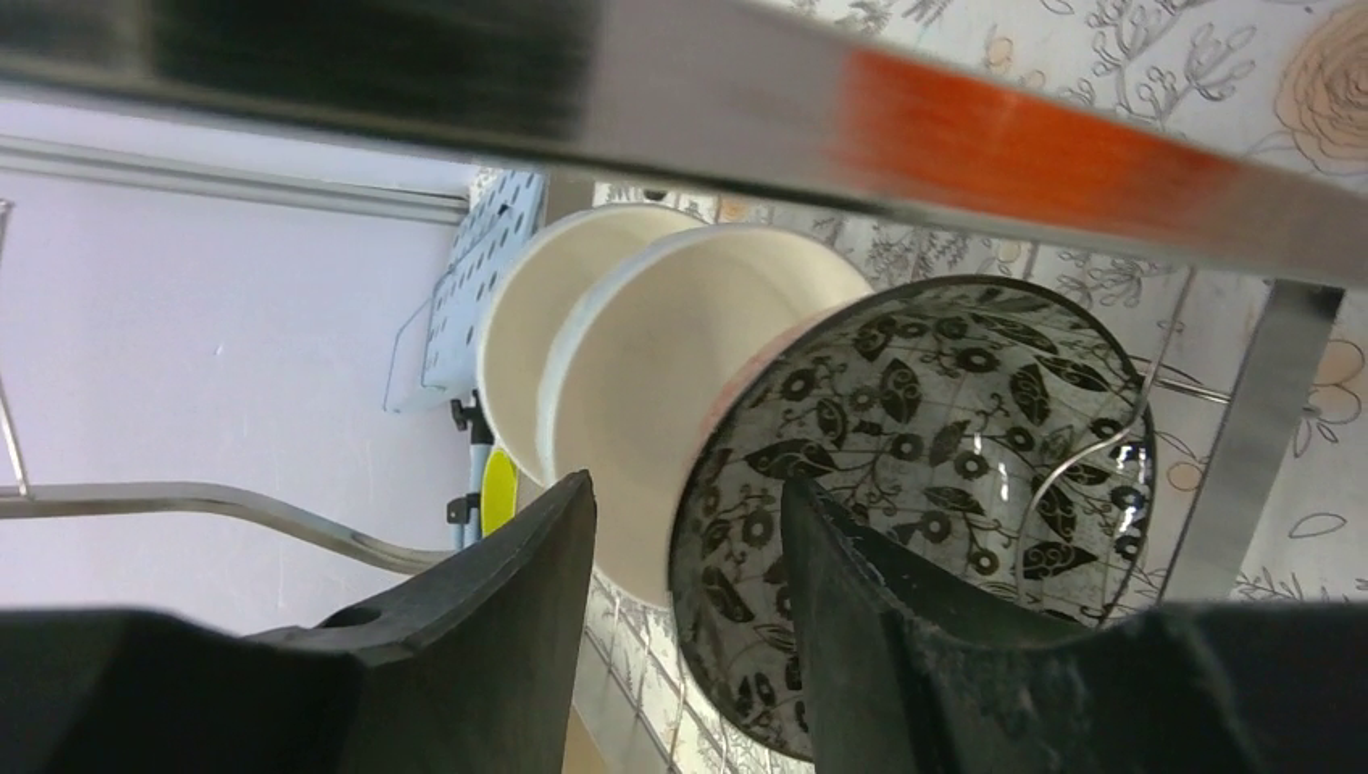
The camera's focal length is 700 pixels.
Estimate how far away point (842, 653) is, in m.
0.089
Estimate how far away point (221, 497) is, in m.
0.376
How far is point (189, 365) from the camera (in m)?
0.784
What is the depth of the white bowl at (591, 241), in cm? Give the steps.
True span ≈ 9.6 cm
Opposite edges: (496, 436), (631, 205)
Span in pixels = √((631 − 496)² + (436 − 205)²) = 268 px
Distance from the camera = focal length × true span / span in pixels = 700 × 9.6 / 268 = 25.1 cm
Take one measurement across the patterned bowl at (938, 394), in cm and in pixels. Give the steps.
True span ≈ 11.3 cm
Opposite edges: (673, 603), (1138, 389)
Span in pixels = √((1138 − 673)² + (603 − 389)²) = 512 px
